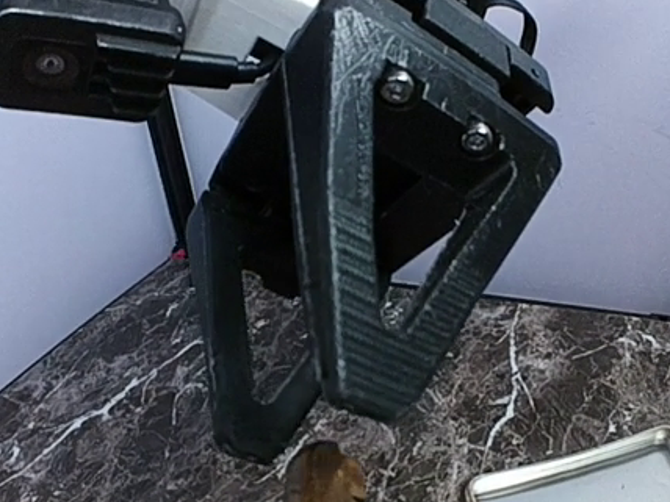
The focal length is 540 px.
How far back is the spot at [271, 308] relative to the spot at [188, 39], as seen by the camera? Roughly is fine. Reply in plain English. -> The spot at [271, 308] is 445 mm farther back.
Which is closer: the spot at [69, 64], the spot at [611, 19]? Reply in plain English. -> It's the spot at [69, 64].
hey which is further back, the spot at [18, 388] or the spot at [329, 457]
Reply in plain English. -> The spot at [18, 388] is further.
How distant is the spot at [611, 19] from the spot at [188, 39]? Roughly is fine. Reply in plain English. -> Just about 454 mm.
Can you tell how far the spot at [558, 257] is from the camera? Roughly is fine. Reply in plain English. -> Roughly 569 mm from the viewpoint.
Length of the straight line joining the spot at [558, 257] and the spot at [329, 457]? Roughly is fine. Reply in plain English. -> Around 531 mm.
